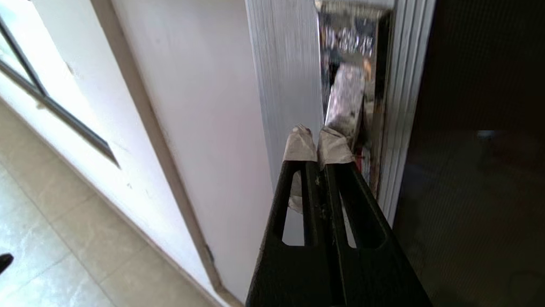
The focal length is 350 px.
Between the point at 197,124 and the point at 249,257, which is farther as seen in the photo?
the point at 249,257

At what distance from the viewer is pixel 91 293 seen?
5.616 feet

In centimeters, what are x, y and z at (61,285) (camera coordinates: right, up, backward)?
(-105.7, -66.0, -175.9)

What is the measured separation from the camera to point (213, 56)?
51.0 cm

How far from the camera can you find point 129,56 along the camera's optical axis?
699 millimetres

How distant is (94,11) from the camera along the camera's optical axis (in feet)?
2.177

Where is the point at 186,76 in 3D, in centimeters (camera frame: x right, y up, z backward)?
(-14.6, 13.2, -59.5)

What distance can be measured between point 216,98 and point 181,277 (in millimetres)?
1365

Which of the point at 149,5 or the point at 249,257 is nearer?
the point at 149,5

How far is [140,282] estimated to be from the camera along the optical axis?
172.1cm

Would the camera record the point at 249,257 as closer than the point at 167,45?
No

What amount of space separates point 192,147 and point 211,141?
10.2 centimetres

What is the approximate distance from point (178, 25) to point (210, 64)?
2.98 inches

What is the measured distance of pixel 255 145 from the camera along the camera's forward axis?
0.573 metres

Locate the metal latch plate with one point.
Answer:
[351,39]

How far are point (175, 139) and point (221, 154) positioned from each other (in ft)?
0.564

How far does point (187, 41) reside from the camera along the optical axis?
53.2 centimetres

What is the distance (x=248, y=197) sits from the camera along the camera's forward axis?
2.321ft
